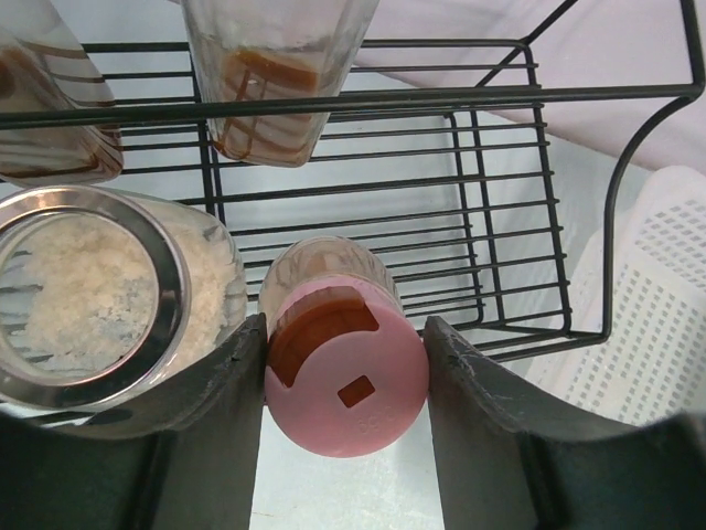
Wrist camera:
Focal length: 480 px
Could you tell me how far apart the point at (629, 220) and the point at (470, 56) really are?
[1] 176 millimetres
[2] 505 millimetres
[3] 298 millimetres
[1]

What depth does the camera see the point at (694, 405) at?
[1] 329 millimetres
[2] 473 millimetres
[2]

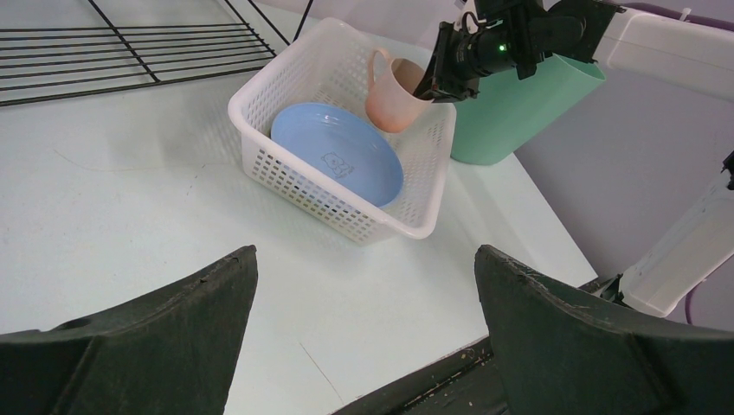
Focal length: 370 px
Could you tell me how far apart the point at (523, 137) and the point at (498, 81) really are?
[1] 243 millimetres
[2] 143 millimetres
[2]

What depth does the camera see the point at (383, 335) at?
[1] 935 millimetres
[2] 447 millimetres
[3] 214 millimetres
[2]

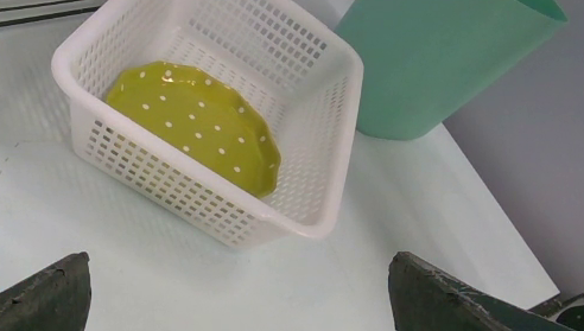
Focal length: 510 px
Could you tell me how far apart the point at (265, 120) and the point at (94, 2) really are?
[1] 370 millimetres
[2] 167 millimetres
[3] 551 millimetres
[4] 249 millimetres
[4]

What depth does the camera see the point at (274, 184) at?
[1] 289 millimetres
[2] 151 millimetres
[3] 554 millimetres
[3]

